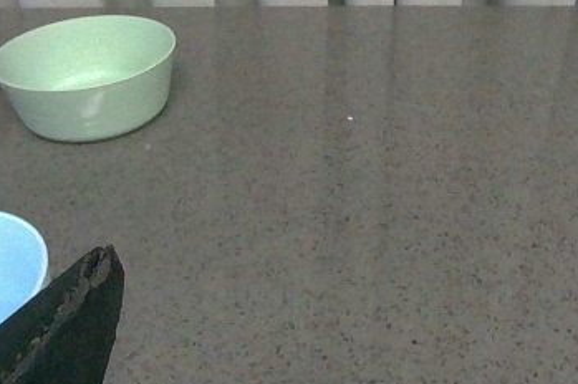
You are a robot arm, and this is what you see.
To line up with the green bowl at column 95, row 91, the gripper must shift left.
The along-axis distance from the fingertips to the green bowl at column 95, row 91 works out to 27 centimetres.
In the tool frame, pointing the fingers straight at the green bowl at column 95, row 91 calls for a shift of 14 centimetres left and 12 centimetres down.
